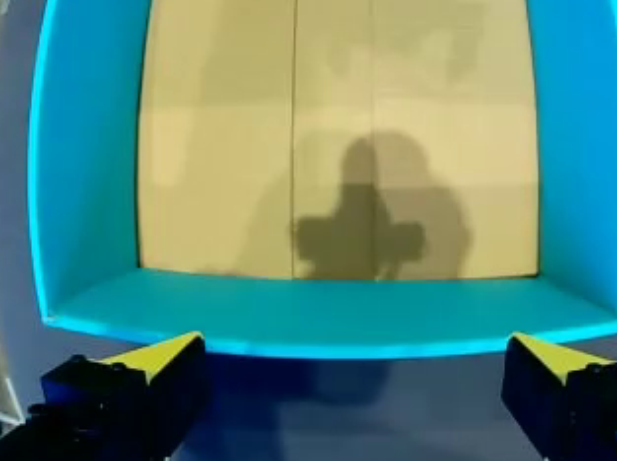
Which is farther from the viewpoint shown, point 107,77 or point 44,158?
point 107,77

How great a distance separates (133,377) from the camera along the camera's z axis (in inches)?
3.06

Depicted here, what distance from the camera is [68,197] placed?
0.852 ft

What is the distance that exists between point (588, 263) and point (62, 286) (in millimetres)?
361

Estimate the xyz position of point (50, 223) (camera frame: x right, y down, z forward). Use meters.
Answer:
(-0.173, 0.000, 0.241)

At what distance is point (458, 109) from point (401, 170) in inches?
2.81

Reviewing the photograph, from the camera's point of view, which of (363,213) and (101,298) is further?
(363,213)

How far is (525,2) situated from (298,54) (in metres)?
0.214

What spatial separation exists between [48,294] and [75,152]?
0.336ft

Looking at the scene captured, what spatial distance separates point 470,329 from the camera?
8.73 inches

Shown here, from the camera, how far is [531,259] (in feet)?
1.070

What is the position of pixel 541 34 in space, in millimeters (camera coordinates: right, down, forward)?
(194, -163, 282)

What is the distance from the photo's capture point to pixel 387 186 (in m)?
0.333

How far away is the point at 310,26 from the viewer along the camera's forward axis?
0.324 metres

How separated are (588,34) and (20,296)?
0.593 metres

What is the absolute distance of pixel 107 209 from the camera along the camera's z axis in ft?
1.028

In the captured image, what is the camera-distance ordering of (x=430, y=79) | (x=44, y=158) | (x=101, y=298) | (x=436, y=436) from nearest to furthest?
(x=44, y=158)
(x=101, y=298)
(x=430, y=79)
(x=436, y=436)

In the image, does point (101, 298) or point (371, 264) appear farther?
point (371, 264)

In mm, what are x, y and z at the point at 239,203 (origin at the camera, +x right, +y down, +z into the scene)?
(-58, -22, 348)

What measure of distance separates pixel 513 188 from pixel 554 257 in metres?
0.070

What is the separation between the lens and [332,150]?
33.5 centimetres

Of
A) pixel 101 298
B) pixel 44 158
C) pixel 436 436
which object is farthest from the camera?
pixel 436 436

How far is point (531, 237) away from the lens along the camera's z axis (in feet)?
1.065
